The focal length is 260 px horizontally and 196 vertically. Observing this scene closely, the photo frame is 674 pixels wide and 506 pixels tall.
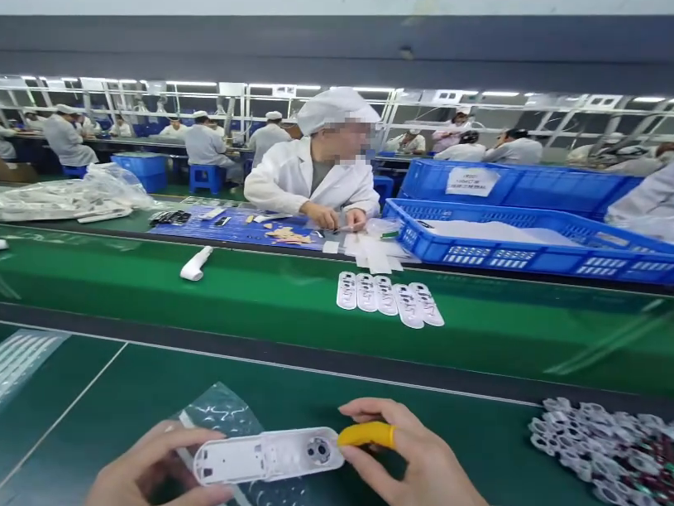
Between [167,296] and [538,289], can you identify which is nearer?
[167,296]

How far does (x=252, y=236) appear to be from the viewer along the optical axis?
672 millimetres

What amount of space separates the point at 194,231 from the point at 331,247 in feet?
1.265

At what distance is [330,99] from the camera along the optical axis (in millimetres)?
718

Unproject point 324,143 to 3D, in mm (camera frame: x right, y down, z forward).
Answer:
(-43, -463, 810)

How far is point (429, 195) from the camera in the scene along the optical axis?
1785 mm

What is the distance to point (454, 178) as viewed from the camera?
175.9 cm

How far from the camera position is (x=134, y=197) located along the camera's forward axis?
2.419ft

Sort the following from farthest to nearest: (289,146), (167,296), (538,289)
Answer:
1. (289,146)
2. (538,289)
3. (167,296)

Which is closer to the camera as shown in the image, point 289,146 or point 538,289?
point 538,289

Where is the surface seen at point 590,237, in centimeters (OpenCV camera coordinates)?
(74.6, -6.6, 100.6)

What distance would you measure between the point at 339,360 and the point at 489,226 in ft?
2.938

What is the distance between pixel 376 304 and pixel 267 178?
619mm

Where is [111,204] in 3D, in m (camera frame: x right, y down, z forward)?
(-0.783, -0.225, 0.723)

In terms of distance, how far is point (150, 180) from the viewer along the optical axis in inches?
93.59

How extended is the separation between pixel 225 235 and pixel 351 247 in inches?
13.54

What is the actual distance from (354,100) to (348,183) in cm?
34.5

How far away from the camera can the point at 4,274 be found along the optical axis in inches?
13.70

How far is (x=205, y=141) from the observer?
250.9cm

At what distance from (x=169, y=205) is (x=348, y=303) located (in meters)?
0.777

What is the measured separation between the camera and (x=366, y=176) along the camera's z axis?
1.025 metres

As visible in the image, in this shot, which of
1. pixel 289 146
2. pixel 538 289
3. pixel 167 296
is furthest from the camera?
pixel 289 146
